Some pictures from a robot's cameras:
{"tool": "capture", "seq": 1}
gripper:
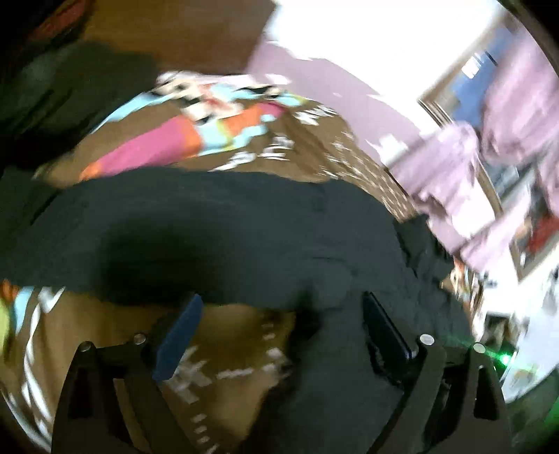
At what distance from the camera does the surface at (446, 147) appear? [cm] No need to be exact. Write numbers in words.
Seventy-nine centimetres.
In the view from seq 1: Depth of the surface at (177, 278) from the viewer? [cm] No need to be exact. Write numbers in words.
Twelve centimetres.
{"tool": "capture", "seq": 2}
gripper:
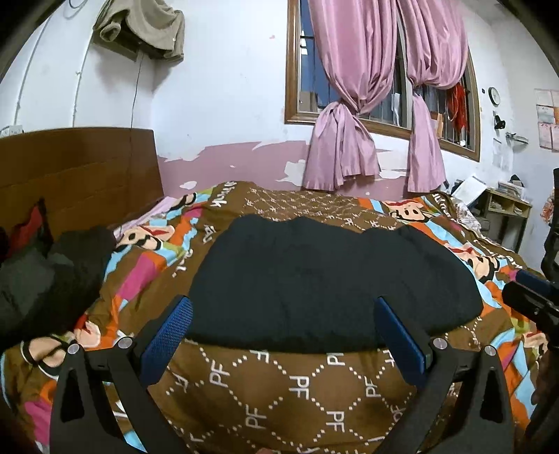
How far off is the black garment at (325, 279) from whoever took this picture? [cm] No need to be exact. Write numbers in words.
Twenty-eight centimetres.
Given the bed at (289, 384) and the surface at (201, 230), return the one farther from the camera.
The surface at (201, 230).
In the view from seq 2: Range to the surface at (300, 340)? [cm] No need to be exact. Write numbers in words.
Twenty-four centimetres.
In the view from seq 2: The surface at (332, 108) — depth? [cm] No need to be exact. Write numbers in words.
One hundred thirteen centimetres.
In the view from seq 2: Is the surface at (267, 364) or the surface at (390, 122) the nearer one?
The surface at (267, 364).
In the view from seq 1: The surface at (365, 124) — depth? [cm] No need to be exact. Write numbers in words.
Ninety-seven centimetres.
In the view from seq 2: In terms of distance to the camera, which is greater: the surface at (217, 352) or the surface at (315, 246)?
The surface at (315, 246).
